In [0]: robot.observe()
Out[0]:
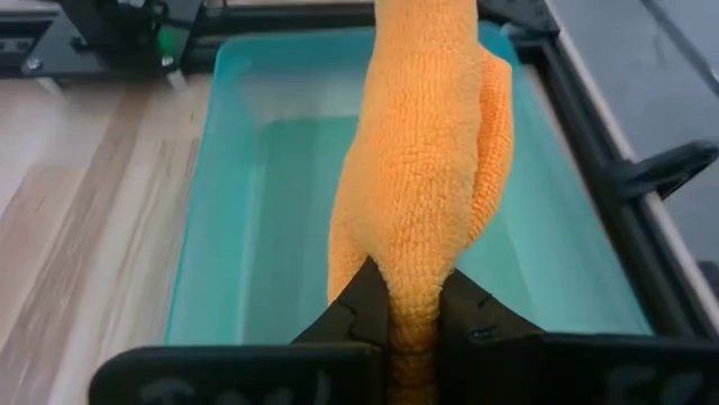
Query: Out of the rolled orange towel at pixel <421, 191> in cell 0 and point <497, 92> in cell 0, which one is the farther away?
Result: Point <497, 92> in cell 0
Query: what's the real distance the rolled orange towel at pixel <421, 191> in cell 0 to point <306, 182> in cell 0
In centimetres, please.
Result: 19 cm
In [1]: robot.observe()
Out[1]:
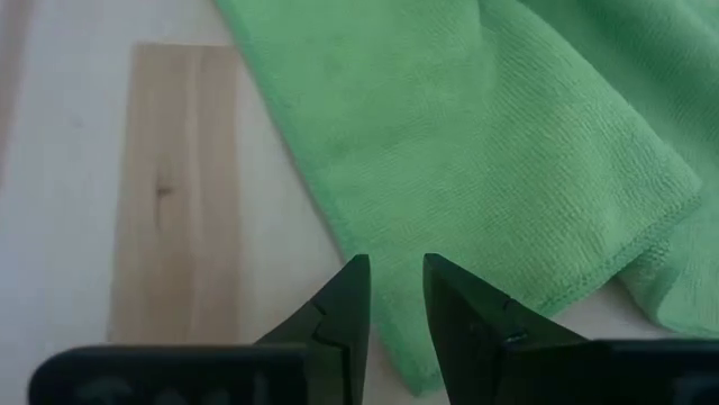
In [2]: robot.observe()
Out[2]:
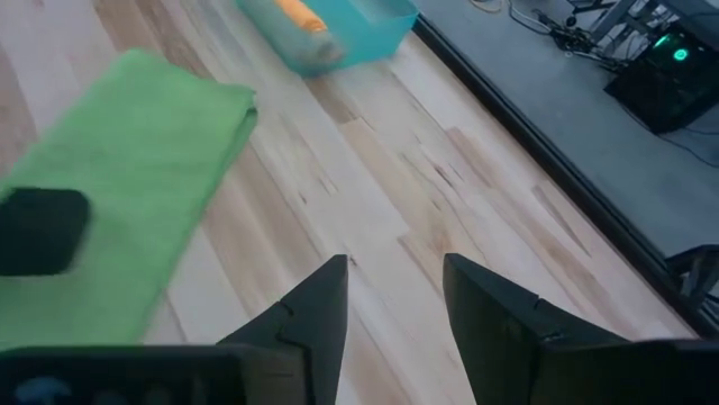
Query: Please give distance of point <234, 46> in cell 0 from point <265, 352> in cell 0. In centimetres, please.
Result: 24 cm
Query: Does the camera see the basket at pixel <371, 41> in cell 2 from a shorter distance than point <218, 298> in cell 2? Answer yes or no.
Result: No
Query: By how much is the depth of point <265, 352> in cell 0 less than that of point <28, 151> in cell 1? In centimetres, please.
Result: 9 cm
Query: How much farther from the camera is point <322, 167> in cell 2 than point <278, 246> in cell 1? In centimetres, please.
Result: 26 cm
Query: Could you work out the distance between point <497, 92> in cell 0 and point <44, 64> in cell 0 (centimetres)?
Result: 34 cm
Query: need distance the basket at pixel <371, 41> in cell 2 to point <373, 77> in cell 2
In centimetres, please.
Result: 5 cm
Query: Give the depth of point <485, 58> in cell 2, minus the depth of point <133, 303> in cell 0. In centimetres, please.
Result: 190 cm
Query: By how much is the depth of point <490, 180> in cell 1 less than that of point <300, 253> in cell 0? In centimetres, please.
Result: 9 cm
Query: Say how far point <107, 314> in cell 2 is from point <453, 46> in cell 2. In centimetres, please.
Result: 55 cm
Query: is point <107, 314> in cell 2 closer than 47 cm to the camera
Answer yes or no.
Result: Yes
